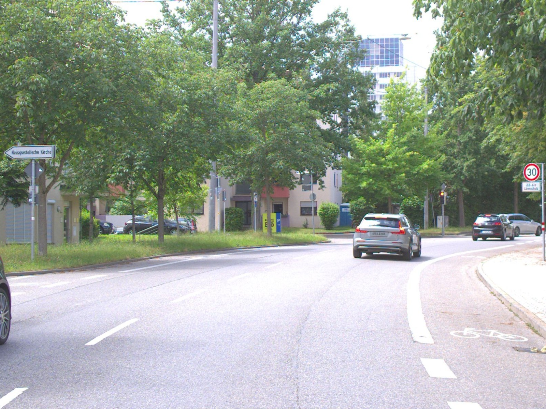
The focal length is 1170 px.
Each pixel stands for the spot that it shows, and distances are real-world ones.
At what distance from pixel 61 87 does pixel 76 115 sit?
5.18 m

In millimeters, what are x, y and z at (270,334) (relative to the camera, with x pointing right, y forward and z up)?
(-27, 14712, -1625)

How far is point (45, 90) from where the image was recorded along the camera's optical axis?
2960 centimetres

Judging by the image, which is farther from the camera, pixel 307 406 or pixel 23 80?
pixel 23 80

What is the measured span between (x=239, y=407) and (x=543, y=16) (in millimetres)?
7976

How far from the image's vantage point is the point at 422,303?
21.2 metres

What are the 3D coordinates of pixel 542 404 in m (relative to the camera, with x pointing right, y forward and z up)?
(2.29, 9.98, -1.69)

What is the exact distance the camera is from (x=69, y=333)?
14600 mm

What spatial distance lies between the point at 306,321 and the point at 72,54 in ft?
59.5

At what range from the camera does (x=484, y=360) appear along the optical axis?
43.0ft

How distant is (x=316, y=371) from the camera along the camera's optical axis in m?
11.4

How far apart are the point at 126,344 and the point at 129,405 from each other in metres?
4.07

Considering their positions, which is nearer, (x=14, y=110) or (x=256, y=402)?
(x=256, y=402)

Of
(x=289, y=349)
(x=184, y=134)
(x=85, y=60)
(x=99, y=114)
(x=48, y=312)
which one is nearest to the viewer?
(x=289, y=349)

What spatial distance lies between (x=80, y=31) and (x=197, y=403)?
76.3ft

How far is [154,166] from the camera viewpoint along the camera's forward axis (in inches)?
1648

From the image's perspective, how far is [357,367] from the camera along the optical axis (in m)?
11.9

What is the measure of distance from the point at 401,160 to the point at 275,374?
69.1 meters

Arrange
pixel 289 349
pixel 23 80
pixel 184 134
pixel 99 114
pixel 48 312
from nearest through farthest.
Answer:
1. pixel 289 349
2. pixel 48 312
3. pixel 99 114
4. pixel 23 80
5. pixel 184 134

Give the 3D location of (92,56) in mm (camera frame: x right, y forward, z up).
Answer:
(-4833, 31171, 3925)

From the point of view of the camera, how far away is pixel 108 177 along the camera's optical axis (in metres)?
43.6

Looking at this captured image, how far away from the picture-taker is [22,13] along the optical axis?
101 feet

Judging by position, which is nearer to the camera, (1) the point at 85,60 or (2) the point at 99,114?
(1) the point at 85,60
